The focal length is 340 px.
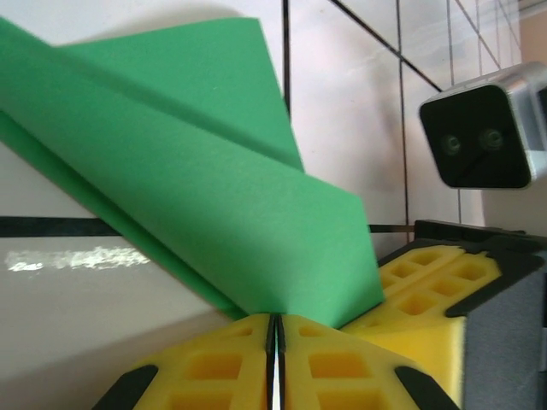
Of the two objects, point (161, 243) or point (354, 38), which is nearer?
point (161, 243)

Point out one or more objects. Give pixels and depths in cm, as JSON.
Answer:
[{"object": "paper", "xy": [214, 170], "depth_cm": 7.9}]

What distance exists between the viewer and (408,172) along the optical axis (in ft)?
0.635

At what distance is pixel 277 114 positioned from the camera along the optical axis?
4.34 inches

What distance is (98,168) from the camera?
70 mm

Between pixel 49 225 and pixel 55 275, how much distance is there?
0.39 inches

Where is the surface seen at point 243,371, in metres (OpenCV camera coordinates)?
(-0.005, 0.031, 0.063)

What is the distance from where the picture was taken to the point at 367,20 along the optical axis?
168 mm

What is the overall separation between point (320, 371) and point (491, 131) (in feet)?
0.355

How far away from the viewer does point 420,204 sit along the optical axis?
20.3 cm

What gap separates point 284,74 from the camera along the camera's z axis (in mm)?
120

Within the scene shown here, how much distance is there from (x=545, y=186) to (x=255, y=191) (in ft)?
0.395

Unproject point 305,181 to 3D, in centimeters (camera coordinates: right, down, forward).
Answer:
(0.9, -0.7, 9.1)

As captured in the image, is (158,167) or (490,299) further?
(490,299)

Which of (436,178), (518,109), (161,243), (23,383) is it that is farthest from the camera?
(436,178)

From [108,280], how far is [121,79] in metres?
0.046

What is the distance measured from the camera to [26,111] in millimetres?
62

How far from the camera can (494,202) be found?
154mm
